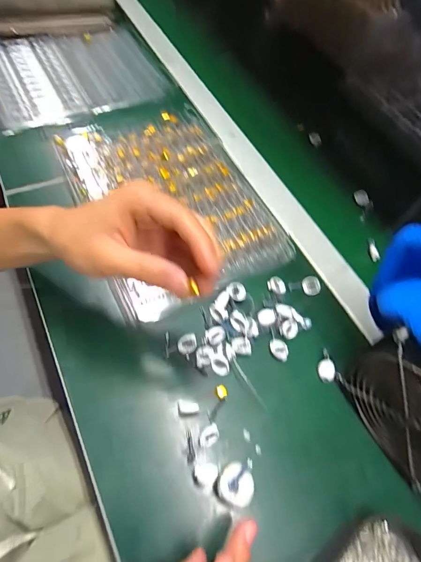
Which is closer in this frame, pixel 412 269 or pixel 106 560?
pixel 412 269

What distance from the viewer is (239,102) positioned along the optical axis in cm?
103.5

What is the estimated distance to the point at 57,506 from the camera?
1.380ft

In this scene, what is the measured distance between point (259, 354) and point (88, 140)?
35.2 cm

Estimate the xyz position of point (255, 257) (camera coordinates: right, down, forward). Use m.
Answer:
(0.051, -0.027, 0.409)

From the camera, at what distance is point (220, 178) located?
45.0cm

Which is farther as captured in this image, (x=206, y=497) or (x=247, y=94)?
(x=247, y=94)

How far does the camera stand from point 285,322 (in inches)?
14.71

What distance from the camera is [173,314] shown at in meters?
0.38

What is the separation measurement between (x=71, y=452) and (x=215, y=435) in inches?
9.75

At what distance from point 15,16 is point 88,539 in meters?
0.85

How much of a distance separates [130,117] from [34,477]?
48.1cm

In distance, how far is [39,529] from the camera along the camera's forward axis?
1.331 ft

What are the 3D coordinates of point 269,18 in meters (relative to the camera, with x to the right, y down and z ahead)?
(0.137, -0.609, 0.831)

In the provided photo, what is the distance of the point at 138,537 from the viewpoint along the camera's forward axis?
276 mm

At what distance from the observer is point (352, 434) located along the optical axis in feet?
1.09

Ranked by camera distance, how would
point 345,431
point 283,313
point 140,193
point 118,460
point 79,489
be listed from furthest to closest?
point 79,489 > point 283,313 > point 345,431 > point 118,460 > point 140,193

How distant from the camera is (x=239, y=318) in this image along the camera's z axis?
0.37 m

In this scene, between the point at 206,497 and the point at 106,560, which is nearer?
the point at 206,497

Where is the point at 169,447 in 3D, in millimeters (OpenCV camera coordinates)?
(-36, 145, 312)

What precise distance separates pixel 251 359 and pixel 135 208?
19.7 centimetres

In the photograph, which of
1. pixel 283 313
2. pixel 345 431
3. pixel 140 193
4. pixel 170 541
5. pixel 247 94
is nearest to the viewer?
pixel 140 193

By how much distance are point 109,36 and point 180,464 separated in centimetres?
66.7
